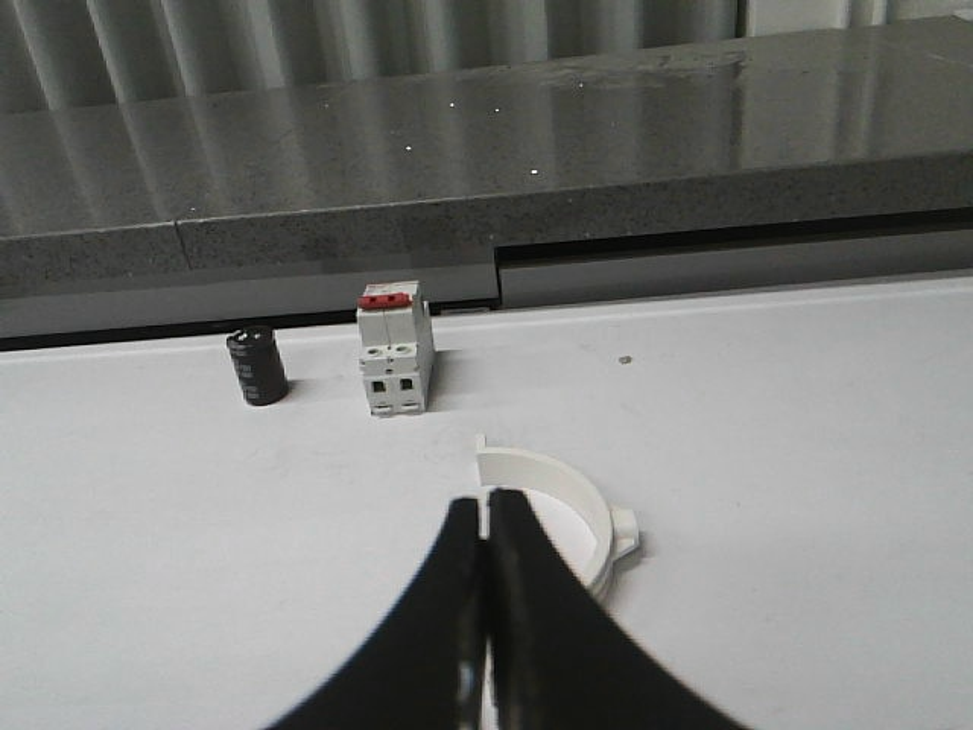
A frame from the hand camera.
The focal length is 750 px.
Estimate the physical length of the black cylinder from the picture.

~5.2 centimetres

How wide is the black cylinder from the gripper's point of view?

~2.8 centimetres

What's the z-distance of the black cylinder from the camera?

~48.4 centimetres

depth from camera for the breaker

~45.6 centimetres

